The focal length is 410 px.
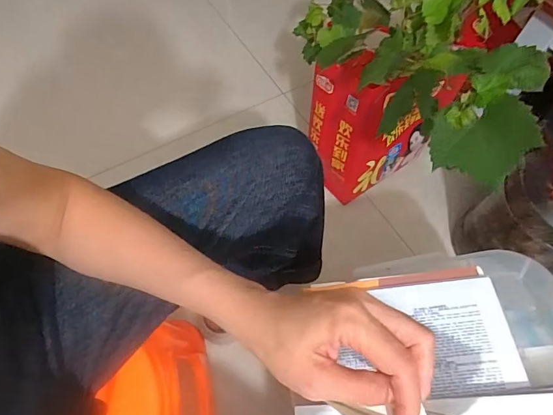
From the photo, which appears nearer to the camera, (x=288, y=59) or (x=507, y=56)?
(x=507, y=56)

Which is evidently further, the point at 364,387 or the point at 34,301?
the point at 34,301

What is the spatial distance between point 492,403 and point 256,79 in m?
0.90

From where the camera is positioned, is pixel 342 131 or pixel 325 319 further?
pixel 342 131

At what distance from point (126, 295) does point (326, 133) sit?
21.25 inches

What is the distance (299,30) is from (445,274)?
53.4 centimetres

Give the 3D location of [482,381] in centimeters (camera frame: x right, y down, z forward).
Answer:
(21.4, 18.0, 46.2)

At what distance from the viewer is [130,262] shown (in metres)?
0.34

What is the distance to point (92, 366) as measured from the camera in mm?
400

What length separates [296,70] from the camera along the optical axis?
3.786 feet

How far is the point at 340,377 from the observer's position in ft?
0.85

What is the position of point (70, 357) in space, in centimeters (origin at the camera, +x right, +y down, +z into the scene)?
(-20.1, 14.4, 39.0)

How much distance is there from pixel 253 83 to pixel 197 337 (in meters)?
0.67

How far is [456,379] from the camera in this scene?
0.47 metres

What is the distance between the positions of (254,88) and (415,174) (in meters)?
0.47

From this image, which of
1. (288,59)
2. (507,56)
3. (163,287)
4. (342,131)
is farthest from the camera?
(288,59)

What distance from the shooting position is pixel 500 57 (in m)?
0.48

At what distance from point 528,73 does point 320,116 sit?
0.40 metres

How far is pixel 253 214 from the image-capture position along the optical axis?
434 mm

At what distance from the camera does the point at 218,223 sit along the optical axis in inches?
16.65

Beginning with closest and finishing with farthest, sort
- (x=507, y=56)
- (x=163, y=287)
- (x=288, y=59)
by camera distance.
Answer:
(x=163, y=287)
(x=507, y=56)
(x=288, y=59)

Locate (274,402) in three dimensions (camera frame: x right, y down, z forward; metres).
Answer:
(-0.010, 0.522, 1.141)

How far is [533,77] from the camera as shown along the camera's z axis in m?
0.45
